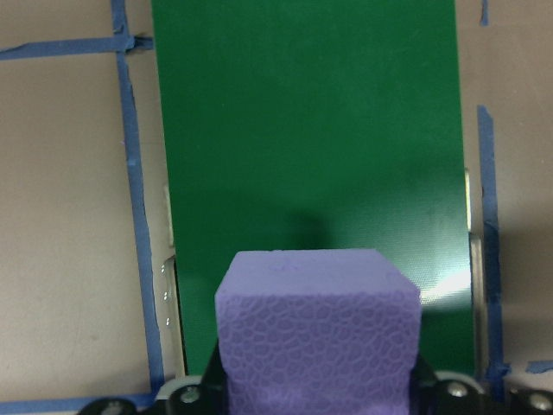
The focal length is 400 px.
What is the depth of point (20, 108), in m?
0.27
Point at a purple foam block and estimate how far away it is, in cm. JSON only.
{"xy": [318, 333], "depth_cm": 12.1}
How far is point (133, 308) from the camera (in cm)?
28.0
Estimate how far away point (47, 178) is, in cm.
27.4
